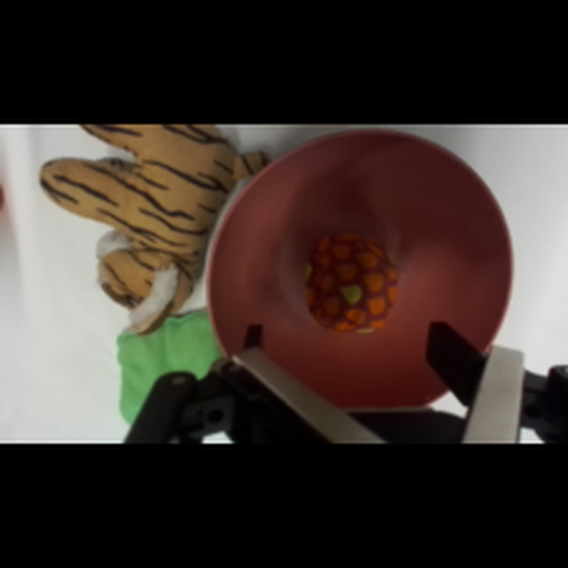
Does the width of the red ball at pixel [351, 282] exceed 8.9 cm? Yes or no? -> no
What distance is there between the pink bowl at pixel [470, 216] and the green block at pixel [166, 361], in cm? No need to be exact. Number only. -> 22
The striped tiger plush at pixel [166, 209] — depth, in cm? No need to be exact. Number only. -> 16
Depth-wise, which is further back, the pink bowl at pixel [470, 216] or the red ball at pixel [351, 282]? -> red ball
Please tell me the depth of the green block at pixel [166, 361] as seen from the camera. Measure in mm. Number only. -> 219
